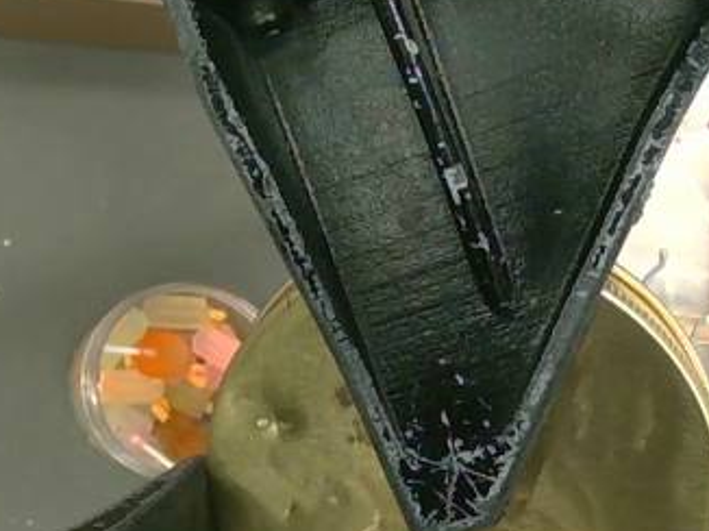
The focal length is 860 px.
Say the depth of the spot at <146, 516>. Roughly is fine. 12 cm, roughly.
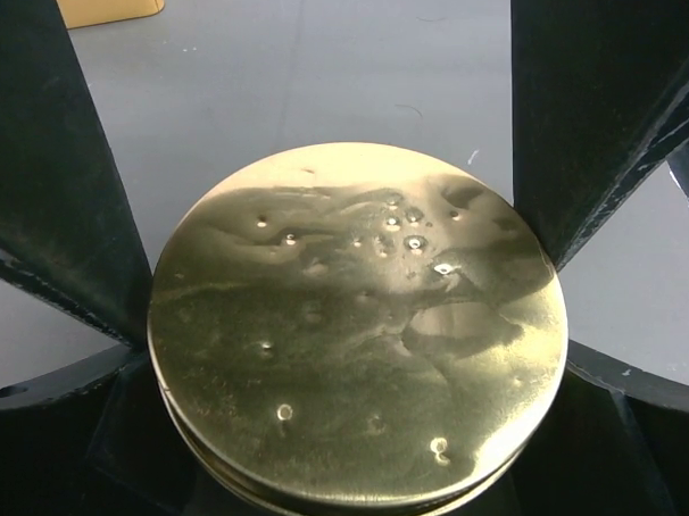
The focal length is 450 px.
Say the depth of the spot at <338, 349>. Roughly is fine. 8 cm, roughly.
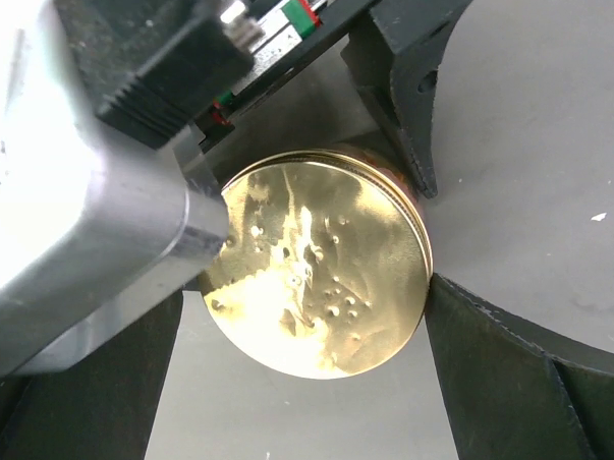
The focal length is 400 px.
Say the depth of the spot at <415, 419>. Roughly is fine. 23 cm, roughly.
